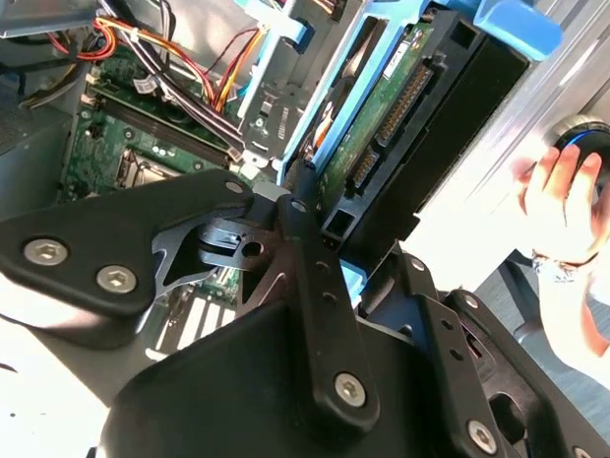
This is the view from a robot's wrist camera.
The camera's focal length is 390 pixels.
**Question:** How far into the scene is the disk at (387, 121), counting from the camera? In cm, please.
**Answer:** approximately 10.8 cm

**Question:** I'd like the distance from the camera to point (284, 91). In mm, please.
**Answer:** approximately 382 mm

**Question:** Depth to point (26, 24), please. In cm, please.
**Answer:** approximately 24.7 cm

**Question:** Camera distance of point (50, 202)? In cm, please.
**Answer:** approximately 43.7 cm

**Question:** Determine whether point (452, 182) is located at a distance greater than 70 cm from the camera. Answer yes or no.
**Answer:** no

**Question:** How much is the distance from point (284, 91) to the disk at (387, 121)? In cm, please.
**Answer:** approximately 29.7 cm

